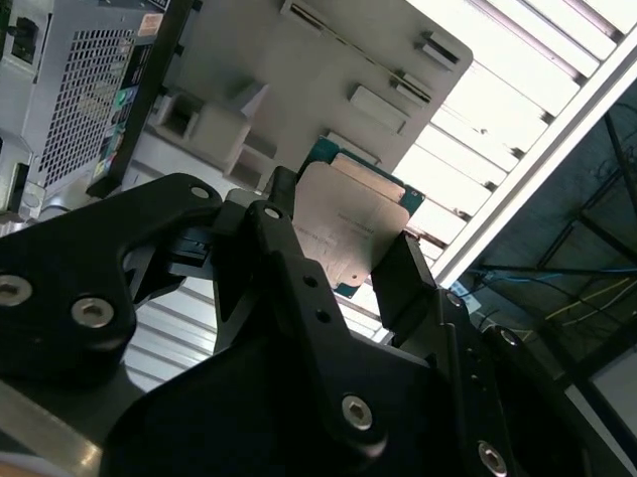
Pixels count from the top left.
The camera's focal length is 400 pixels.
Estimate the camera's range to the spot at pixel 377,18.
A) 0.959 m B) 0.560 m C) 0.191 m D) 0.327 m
D
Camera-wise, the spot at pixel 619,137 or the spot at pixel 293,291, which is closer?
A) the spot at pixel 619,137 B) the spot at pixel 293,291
B
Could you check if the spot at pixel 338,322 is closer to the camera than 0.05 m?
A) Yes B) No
B
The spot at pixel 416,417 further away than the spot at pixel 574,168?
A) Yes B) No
B
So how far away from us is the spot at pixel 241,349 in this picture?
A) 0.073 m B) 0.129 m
A
